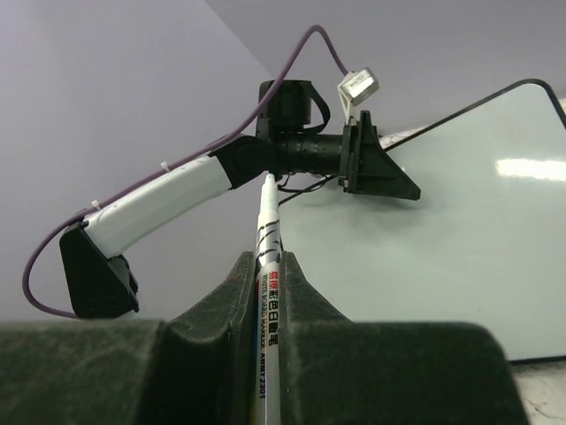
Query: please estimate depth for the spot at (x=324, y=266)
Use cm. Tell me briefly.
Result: The spot at (x=324, y=266) is at a depth of 51.1 cm.
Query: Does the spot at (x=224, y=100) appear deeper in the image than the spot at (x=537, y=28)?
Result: yes
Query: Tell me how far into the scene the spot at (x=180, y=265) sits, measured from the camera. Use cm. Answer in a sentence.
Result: In this image, the depth of the spot at (x=180, y=265) is roughly 83.4 cm.
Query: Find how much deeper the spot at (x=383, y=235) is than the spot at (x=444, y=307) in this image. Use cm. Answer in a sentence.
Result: From the viewpoint, the spot at (x=383, y=235) is farther than the spot at (x=444, y=307) by approximately 6.4 cm.
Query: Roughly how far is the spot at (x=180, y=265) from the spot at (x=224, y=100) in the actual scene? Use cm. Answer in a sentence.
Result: The Euclidean distance from the spot at (x=180, y=265) to the spot at (x=224, y=100) measures 43.0 cm.
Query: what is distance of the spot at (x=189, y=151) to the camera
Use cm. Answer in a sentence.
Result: The range from the camera to the spot at (x=189, y=151) is 84.4 cm.
